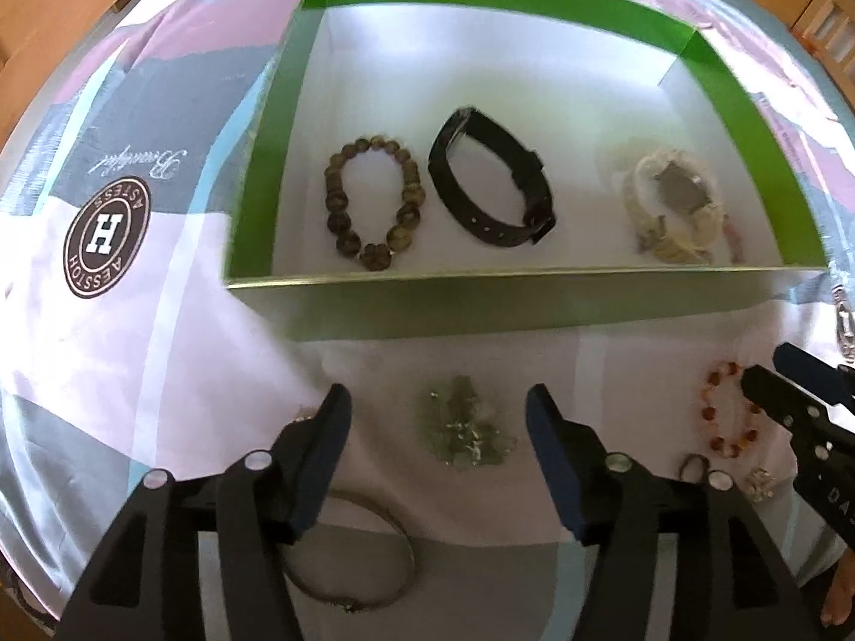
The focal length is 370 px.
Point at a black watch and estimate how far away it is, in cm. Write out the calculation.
Position in the image: (524, 165)
Edge pixels: (434, 140), (550, 229)
Span in the image = √((550 − 434)² + (229 − 140)²) = 146 px
Actual span ≈ 6.7 cm
Depth = focal length × actual span ÷ span in the image = 370 × 6.7 ÷ 146 = 17.0 cm
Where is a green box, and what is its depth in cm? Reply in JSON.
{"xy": [358, 303], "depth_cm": 10.4}
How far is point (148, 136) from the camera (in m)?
0.179
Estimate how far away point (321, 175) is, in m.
0.175
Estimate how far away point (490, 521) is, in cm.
13.5
